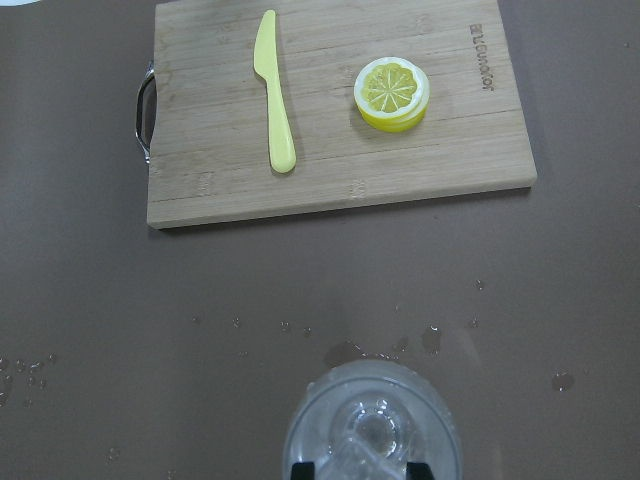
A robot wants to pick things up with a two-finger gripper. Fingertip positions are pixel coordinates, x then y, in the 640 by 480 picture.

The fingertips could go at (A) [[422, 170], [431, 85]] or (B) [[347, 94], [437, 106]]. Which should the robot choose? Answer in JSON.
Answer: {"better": "B", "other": "slips"}

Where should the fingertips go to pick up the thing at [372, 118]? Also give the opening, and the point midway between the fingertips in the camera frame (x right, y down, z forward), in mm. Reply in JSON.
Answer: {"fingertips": [[344, 100], [440, 98]], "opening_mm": 83, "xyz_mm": [61, -120, 399]}

